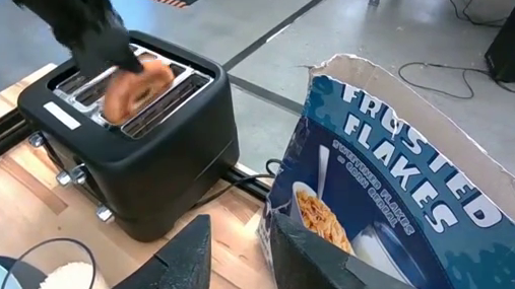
If I crop the image to keep only what lies right of the gripper, will the bagel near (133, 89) still be in the crop?
(A) no (B) yes
Answer: A
If the camera were rotated 180 degrees about its viewing axis, would the bagel appear to the right of the gripper?
(A) no (B) yes
Answer: B
